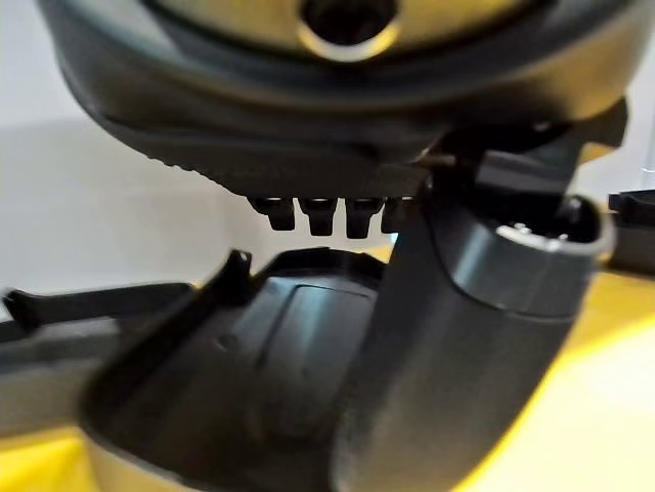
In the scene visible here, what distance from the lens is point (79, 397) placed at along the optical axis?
0.445 ft

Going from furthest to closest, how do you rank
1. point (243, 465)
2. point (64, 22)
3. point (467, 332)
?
point (243, 465) → point (467, 332) → point (64, 22)

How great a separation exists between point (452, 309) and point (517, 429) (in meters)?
0.121

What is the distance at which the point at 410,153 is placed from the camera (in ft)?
0.204

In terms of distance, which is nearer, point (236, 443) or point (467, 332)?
point (467, 332)

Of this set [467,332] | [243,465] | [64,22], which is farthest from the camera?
[243,465]

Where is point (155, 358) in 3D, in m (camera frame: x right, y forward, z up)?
(-0.100, 0.166, -0.052)

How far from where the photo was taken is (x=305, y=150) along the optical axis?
2.43 inches

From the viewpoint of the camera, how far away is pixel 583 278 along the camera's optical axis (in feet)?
0.192

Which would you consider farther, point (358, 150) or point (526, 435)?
point (526, 435)

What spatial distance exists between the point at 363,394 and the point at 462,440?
0.025 m

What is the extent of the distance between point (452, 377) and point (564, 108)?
0.184 feet

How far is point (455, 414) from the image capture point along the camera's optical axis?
2.85 inches

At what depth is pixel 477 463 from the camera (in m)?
0.079

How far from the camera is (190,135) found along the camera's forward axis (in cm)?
6.0

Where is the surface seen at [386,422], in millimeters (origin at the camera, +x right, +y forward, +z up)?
(11, 78, -40)

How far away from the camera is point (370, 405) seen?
8.0 centimetres

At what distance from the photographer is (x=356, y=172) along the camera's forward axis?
7.0cm

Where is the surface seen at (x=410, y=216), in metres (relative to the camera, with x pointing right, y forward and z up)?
(0.015, 0.069, 0.010)

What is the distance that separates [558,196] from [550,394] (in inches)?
5.67

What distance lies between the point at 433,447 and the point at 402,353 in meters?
0.025

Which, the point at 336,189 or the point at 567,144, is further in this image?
the point at 336,189

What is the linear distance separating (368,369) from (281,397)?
0.093 m
